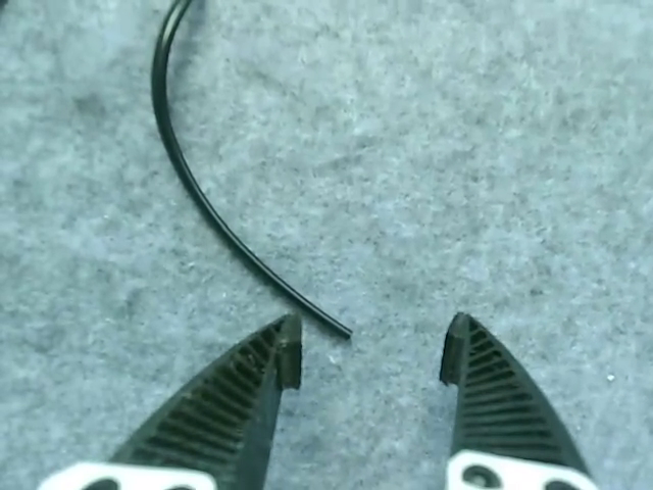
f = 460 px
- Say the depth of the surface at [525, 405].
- 9.1 cm
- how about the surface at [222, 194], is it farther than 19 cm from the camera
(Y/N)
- N
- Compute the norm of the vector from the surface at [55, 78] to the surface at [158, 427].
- 10.5 cm
